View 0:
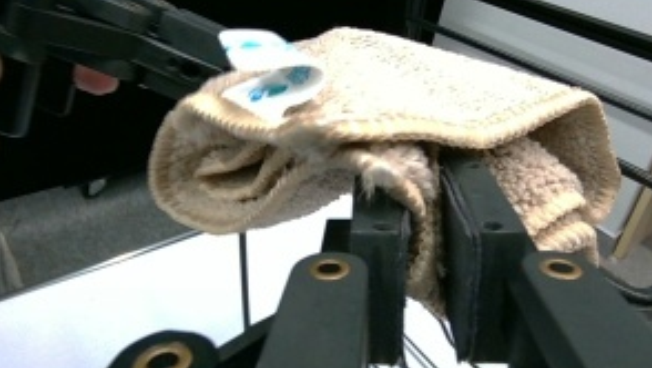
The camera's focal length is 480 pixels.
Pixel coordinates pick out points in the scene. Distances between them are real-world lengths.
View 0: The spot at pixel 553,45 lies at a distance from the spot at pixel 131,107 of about 1.22 m.
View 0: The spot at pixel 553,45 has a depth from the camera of 1.32 m.
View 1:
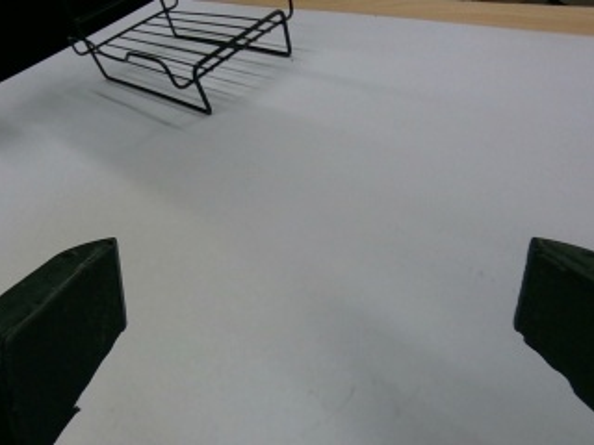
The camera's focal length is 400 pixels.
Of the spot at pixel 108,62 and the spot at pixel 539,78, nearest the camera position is the spot at pixel 539,78.
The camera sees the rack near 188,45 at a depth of 0.47 m.
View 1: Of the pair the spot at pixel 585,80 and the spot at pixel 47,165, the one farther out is the spot at pixel 47,165.
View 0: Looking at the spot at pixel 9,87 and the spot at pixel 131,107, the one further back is the spot at pixel 131,107.
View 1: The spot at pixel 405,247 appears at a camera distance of 0.21 m.
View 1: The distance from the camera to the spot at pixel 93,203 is 0.29 m.
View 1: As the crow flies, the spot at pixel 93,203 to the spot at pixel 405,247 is 0.22 m.
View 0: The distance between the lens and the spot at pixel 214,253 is 0.49 m.
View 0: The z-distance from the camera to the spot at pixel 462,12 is 1.55 m.
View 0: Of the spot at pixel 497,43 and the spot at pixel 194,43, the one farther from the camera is the spot at pixel 497,43.
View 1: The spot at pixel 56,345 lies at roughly 0.07 m from the camera.
